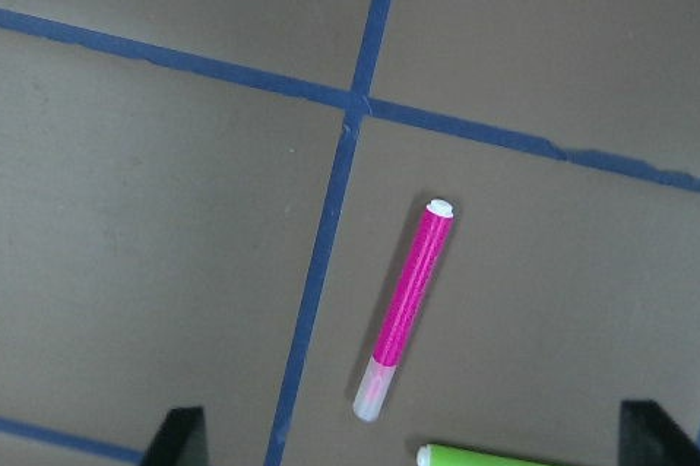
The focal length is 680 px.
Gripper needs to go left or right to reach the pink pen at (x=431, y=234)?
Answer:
Right.
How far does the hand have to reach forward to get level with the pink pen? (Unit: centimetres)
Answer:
18 centimeters.
